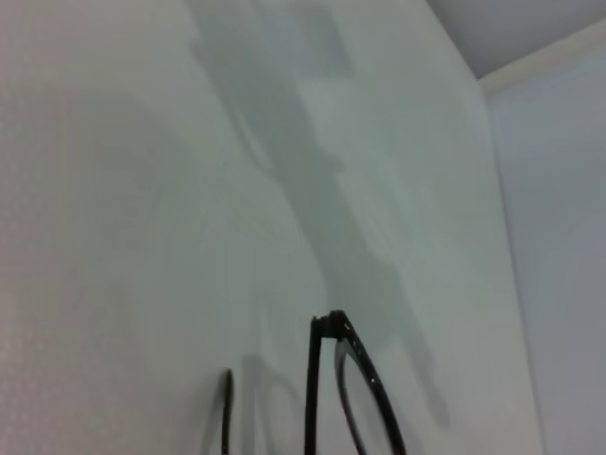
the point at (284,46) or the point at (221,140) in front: point at (221,140)
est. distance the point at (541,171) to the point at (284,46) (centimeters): 27.8
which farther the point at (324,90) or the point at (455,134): point at (455,134)
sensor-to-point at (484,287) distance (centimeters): 46.6
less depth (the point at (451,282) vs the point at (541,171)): point at (451,282)
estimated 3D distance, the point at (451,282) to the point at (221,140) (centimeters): 20.3
